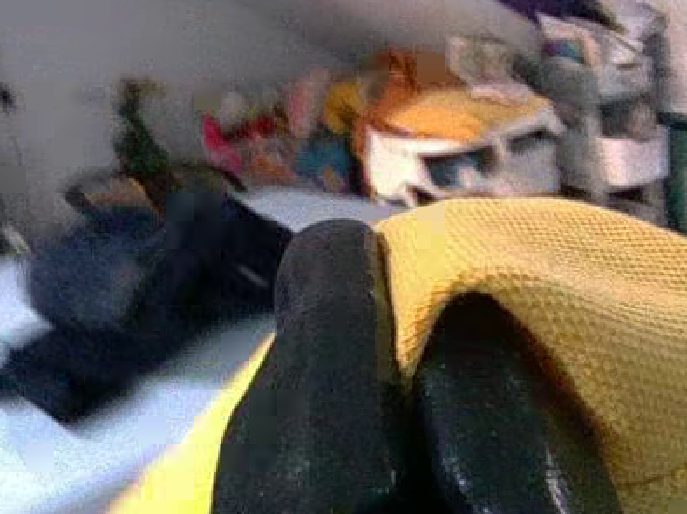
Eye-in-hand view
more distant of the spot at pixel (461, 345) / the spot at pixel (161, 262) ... the spot at pixel (161, 262)
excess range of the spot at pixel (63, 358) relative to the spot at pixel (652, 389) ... 457mm
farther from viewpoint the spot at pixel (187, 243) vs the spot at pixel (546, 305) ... the spot at pixel (187, 243)
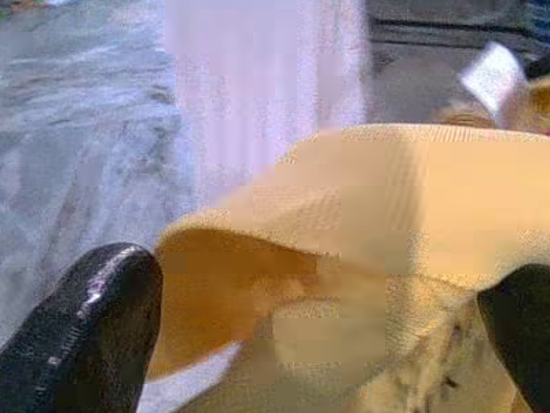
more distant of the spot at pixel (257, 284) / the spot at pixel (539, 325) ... the spot at pixel (257, 284)
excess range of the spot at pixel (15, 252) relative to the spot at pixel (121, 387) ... 1122mm
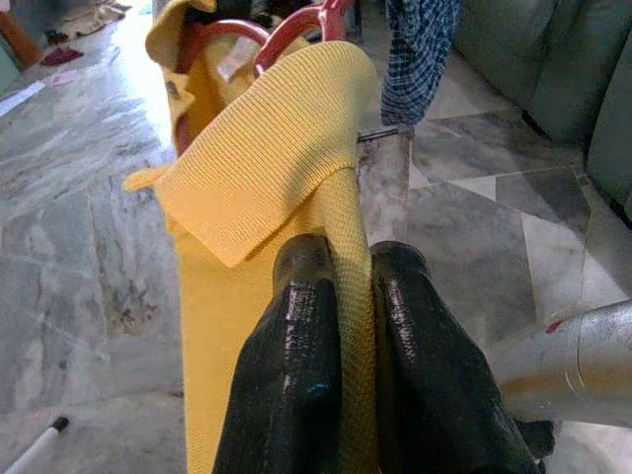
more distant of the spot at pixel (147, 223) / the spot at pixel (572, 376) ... the spot at pixel (147, 223)
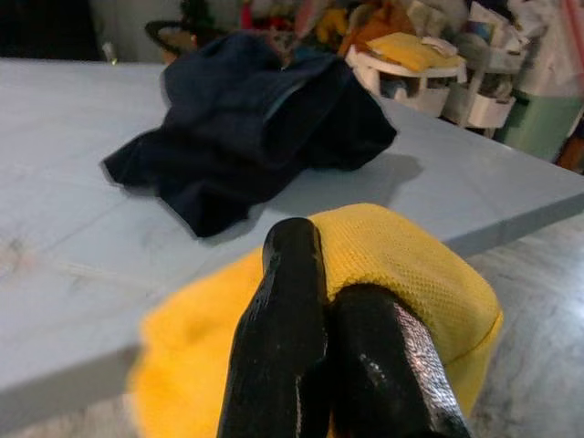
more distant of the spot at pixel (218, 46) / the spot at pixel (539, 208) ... the spot at pixel (539, 208)
